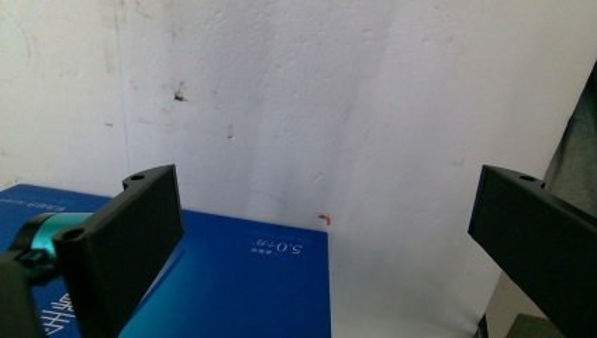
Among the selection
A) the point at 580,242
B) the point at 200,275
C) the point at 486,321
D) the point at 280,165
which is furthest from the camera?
the point at 486,321

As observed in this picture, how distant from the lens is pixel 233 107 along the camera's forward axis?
0.206 meters

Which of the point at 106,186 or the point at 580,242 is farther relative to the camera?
the point at 106,186

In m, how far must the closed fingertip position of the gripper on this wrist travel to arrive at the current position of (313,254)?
0.103

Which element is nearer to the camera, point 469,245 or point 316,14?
point 316,14

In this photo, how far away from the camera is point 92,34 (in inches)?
7.69

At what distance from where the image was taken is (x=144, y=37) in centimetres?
19.4

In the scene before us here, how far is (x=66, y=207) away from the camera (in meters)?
0.214

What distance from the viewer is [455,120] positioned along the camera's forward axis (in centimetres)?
20.1

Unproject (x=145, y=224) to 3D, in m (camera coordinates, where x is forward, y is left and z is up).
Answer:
(0.077, 0.039, -0.014)

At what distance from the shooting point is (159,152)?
0.723 feet

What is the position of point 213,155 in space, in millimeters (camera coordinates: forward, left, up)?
(219, 61, 10)

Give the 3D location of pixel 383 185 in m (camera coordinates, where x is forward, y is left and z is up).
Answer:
(0.219, -0.061, -0.011)

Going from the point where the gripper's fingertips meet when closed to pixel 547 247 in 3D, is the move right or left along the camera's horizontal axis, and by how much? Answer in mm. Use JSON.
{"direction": "right", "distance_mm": 48}

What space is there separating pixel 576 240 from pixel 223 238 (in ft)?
0.606

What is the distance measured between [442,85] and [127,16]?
0.204 m

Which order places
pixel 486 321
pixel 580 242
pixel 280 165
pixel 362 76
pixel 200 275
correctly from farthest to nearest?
pixel 486 321
pixel 280 165
pixel 362 76
pixel 200 275
pixel 580 242

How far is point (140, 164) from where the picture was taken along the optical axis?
224 mm

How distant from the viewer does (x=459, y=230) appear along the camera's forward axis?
229 millimetres

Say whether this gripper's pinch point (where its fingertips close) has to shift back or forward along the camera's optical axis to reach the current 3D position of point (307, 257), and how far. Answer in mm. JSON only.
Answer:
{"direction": "forward", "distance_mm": 87}

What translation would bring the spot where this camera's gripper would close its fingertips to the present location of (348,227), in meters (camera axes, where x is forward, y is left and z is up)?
(0.119, -0.028, -0.037)

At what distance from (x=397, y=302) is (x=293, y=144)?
0.527 ft

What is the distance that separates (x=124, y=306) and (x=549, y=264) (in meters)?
0.097

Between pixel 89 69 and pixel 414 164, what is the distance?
230mm

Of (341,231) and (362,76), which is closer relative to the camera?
(362,76)

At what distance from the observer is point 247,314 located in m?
0.152

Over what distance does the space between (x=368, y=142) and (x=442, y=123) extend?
50 millimetres
